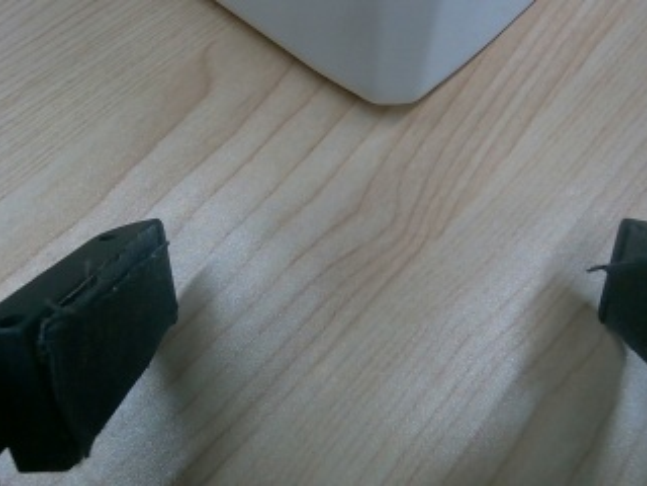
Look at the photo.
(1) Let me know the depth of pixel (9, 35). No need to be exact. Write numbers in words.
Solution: Fourteen centimetres
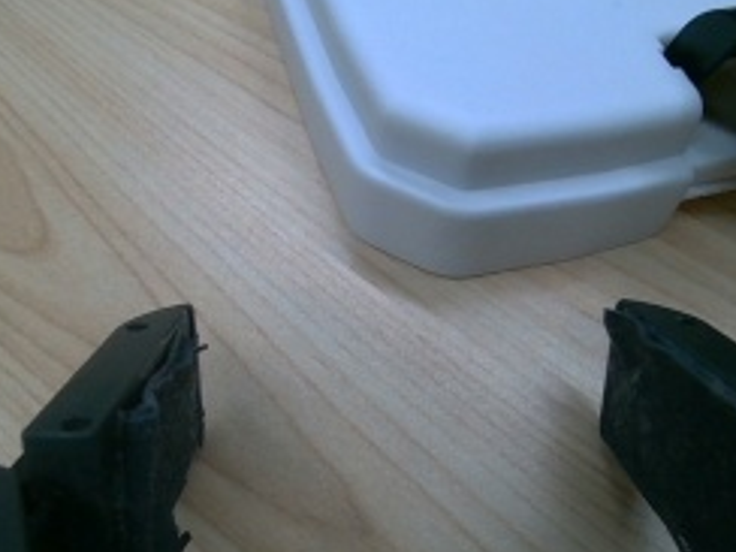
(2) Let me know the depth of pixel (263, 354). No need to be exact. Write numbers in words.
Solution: Twelve centimetres
